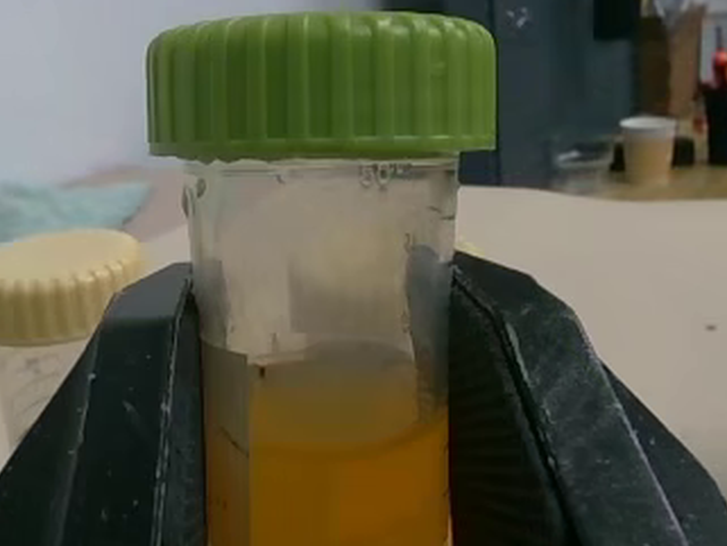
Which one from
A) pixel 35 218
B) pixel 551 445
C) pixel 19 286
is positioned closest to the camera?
pixel 551 445

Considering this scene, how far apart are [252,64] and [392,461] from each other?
3.8cm

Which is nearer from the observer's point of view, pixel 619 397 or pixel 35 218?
pixel 619 397

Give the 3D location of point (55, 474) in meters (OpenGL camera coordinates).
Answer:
(-0.022, -0.015, -0.063)

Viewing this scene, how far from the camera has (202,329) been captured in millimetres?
87

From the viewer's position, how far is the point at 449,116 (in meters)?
0.077

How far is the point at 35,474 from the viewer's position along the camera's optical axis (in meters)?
0.063

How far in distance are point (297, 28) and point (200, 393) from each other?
3.7 cm

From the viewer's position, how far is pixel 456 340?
0.087 metres

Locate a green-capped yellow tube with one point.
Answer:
(329, 411)

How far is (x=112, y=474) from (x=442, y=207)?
3.9 centimetres

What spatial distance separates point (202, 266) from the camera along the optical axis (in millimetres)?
85

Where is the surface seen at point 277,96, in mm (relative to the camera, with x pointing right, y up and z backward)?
(-7, 14, -72)

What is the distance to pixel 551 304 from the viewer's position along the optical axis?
83 mm

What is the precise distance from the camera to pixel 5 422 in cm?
17.1

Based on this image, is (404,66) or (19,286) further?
(19,286)

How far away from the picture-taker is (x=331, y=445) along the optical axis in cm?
8.3
